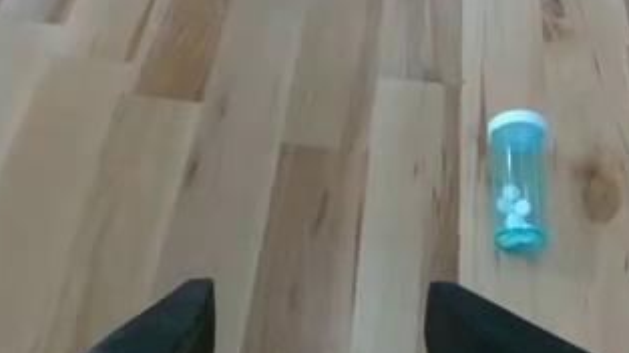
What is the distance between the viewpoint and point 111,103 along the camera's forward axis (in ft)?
1.092

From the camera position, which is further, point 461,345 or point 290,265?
point 290,265

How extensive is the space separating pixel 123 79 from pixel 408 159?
0.155 metres

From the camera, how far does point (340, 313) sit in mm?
274

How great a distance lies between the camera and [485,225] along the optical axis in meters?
0.300

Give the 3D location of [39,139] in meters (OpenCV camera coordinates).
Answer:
(-0.138, -0.019, 0.318)

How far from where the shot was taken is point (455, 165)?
1.042ft

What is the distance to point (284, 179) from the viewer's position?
310 millimetres

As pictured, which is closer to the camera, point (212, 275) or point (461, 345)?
point (461, 345)

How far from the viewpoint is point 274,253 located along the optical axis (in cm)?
28.9

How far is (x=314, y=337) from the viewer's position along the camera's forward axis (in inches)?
10.52

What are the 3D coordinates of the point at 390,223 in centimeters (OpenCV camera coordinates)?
(3.4, 2.2, 29.9)

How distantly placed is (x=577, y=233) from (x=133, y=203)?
8.00 inches

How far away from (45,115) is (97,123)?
0.029 meters

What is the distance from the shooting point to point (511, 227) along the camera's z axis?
290 mm

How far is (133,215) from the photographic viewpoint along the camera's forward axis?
29.7 centimetres

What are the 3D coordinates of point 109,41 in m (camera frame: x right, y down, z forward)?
(-0.114, -0.075, 0.357)

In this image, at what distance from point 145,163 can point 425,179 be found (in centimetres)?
13.4

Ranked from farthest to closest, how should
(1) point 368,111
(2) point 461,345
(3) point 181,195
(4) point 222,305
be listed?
1. (1) point 368,111
2. (3) point 181,195
3. (4) point 222,305
4. (2) point 461,345

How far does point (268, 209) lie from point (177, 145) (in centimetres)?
5.9

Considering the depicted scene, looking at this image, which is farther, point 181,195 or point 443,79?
point 443,79

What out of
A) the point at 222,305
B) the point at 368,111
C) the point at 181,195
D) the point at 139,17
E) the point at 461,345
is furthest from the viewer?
the point at 139,17

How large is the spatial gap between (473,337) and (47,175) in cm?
26.6
